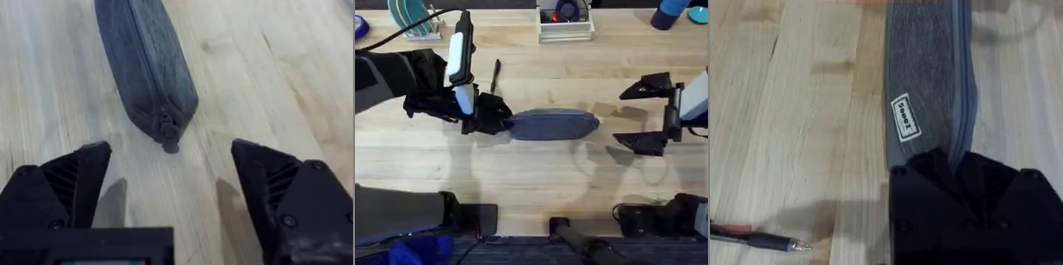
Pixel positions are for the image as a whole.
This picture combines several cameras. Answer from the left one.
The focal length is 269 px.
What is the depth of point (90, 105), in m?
0.315
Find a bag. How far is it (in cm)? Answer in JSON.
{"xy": [143, 59], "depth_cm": 23.7}
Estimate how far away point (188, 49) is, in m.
0.351
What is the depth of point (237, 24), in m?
0.367
